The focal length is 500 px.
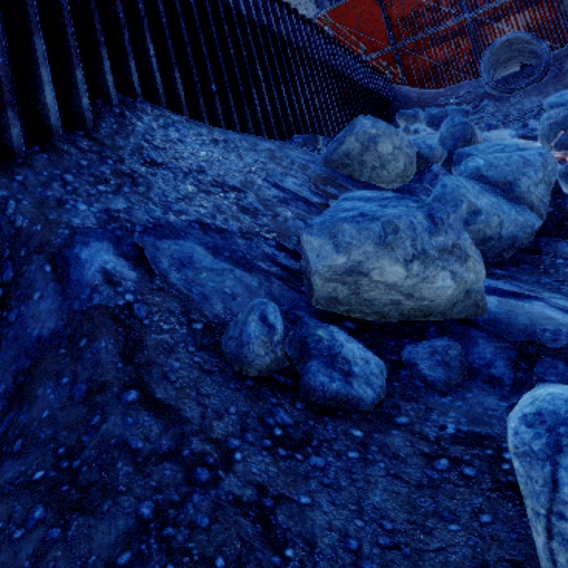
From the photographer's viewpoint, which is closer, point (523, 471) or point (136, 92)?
point (523, 471)

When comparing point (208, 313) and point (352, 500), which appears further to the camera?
point (208, 313)

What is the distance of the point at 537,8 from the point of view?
83.4 feet

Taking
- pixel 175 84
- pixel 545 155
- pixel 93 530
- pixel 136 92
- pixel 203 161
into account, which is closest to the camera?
pixel 93 530

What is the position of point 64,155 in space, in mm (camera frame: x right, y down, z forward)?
(-2146, -1245, 4443)

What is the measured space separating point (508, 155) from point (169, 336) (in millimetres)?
5089

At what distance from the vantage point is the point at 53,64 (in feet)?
16.1

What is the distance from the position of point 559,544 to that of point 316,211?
3837mm

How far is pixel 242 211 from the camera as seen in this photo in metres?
4.57

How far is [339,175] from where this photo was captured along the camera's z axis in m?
6.75

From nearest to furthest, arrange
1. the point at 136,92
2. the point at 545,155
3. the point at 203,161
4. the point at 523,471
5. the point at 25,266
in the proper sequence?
the point at 523,471, the point at 25,266, the point at 203,161, the point at 136,92, the point at 545,155

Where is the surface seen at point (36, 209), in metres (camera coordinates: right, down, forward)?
(-1.98, -0.59, 3.66)

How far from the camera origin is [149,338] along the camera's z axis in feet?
9.54

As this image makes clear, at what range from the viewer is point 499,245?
5320 millimetres

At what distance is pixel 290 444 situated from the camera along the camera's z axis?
7.91 feet

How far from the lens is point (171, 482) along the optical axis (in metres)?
2.15

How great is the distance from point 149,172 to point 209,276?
171cm

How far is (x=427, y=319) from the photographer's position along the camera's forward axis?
134 inches

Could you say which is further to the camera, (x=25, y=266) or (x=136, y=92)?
(x=136, y=92)

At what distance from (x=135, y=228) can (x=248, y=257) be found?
931 millimetres

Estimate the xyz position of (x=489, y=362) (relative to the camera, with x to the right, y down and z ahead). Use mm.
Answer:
(1101, 399, 3040)

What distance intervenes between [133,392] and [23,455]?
576 mm

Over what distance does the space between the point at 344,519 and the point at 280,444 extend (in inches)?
17.0
